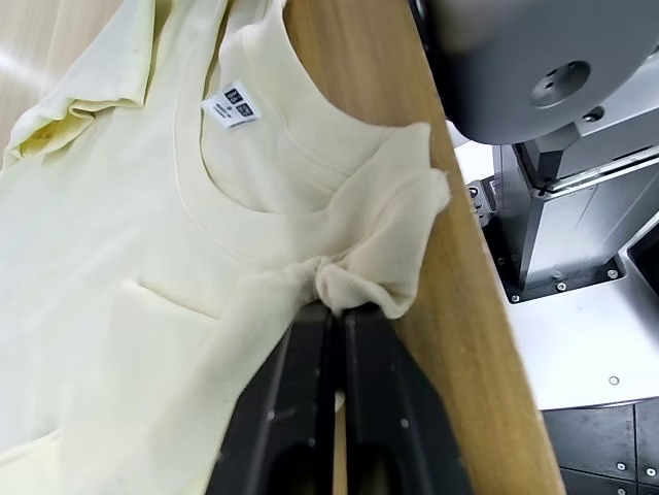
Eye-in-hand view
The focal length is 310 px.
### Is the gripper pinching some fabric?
Yes, it is.

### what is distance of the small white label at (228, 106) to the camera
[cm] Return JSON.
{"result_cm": 14.2}

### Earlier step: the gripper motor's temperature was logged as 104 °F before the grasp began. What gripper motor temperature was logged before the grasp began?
104 °F

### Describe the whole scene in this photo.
A cream-coloured shirt lies spread on a wooden surface, with part of it bunched up between the dark jaws of a gripper. At the right, beyond the edge of the wood, there is grey and metallic machinery with screws above a pale surface.

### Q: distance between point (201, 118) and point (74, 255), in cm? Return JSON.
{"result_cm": 13.5}

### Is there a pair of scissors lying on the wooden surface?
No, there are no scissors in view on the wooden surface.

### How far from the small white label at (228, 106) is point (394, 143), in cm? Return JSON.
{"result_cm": 8.5}

